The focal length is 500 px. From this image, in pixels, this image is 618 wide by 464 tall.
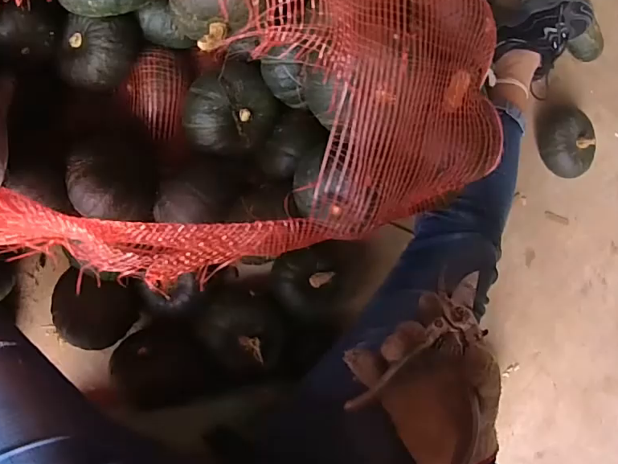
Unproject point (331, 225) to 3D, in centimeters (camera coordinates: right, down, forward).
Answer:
(1.9, -0.6, 42.1)

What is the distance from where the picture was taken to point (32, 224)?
1.272 ft

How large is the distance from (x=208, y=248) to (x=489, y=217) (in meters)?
0.329

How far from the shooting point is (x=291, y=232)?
43.7 centimetres

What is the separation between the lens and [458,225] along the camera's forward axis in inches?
21.27

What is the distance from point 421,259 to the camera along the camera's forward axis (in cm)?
51.8

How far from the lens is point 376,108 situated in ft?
1.226

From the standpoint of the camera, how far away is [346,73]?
36.2 cm

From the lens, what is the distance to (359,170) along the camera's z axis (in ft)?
1.286

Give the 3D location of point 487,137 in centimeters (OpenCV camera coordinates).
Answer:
(16.2, -8.1, 41.7)

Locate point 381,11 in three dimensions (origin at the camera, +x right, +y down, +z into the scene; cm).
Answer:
(6.4, -16.9, 35.8)

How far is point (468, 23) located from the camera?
1.294 feet

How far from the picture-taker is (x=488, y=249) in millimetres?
535
